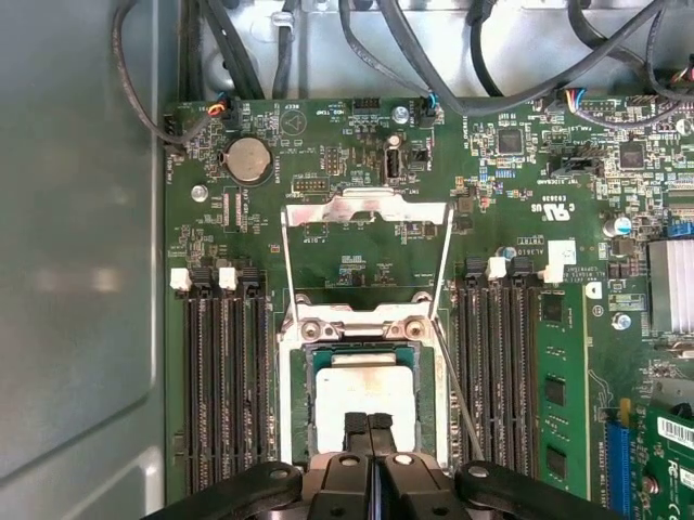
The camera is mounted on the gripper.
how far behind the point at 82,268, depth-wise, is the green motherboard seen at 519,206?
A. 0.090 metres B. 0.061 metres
B.
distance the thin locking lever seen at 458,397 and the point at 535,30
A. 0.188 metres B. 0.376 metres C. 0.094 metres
A.
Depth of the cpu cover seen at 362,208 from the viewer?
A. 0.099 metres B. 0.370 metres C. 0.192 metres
C.
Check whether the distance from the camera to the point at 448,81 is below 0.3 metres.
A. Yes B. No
A.
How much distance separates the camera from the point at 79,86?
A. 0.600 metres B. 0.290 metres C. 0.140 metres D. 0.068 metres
C.
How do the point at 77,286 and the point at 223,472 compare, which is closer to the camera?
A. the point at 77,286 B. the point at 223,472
A.
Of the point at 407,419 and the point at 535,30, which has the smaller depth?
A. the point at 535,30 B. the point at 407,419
B.
